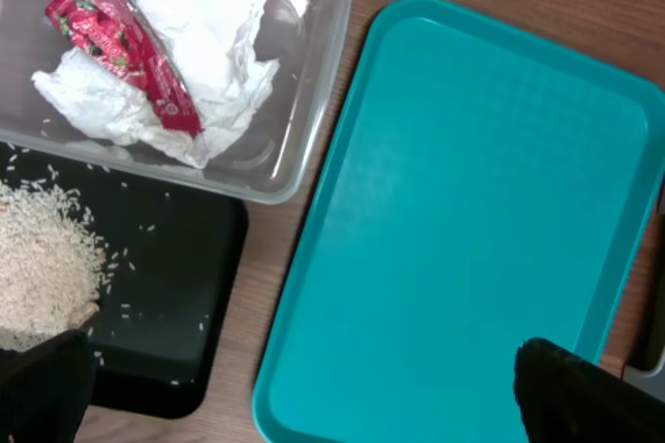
Q: left or right of the gripper, the black tray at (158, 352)?
A: left
Q: How far is the red wrapper from the end of the gripper fingers, in inches? Just the number.
A: 12.5
Q: What's the forward offset of the black tray from the fingertips along the tool axis, in inches? Just the number.
A: 8.2
